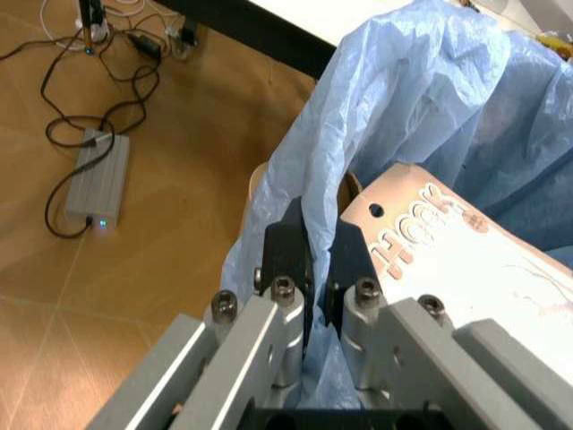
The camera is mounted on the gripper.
Question: How much more depth does the spot at (210, 236) have than the spot at (21, 333)? (in metres)
Answer: 0.302 m

Question: How much more depth does the spot at (69, 113) have than the spot at (86, 361)? (in metres)
Answer: 0.272 m

Question: How much more depth does the spot at (111, 357) have than the spot at (474, 222)? (in metres)
Answer: 0.617 m

Question: Estimate how far from the lens the spot at (95, 42) is. (in metres)
Answer: 1.164 m

Question: need distance the spot at (69, 113) to the spot at (111, 357)
(in metres)
Answer: 0.672 m

Question: How far apart are the spot at (210, 236) and the spot at (95, 42) in real space, point to point? (in metres)
Answer: 0.783 m

